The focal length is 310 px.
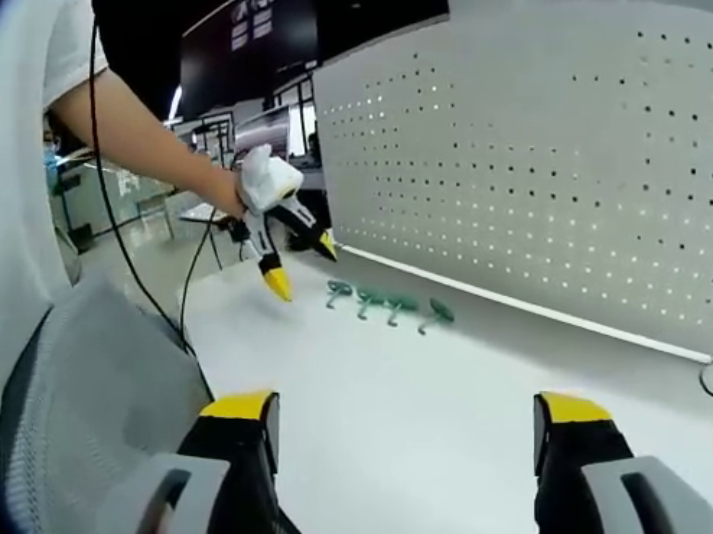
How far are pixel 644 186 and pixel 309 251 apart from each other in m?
0.61

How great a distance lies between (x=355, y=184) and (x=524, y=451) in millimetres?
477

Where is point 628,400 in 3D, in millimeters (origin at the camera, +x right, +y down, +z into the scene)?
(243, 131, 177)

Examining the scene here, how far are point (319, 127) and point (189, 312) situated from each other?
0.43 metres

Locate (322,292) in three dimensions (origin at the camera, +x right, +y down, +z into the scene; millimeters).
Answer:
(-54, 40, 485)

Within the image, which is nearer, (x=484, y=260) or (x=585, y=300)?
(x=585, y=300)

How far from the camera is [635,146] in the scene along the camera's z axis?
177 millimetres

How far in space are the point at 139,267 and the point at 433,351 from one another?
3652 millimetres

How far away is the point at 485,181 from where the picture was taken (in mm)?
332

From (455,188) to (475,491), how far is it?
34.1cm

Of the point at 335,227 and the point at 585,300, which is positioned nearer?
the point at 585,300

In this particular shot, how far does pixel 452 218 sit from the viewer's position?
0.39 meters

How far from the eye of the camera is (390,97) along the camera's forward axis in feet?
1.29

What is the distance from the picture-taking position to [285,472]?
206 mm

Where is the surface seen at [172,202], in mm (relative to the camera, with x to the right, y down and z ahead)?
(-2530, -819, 3541)

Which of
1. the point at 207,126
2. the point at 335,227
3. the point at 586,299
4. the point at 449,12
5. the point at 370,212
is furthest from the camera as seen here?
the point at 207,126

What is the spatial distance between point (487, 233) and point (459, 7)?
10.312ft

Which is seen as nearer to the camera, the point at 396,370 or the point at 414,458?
the point at 414,458

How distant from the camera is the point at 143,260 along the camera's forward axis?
10.179ft

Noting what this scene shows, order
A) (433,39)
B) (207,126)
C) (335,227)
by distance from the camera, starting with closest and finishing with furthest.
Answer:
1. (433,39)
2. (335,227)
3. (207,126)

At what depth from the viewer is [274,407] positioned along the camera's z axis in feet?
0.34

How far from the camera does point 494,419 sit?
8.63 inches

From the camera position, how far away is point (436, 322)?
36.6 cm
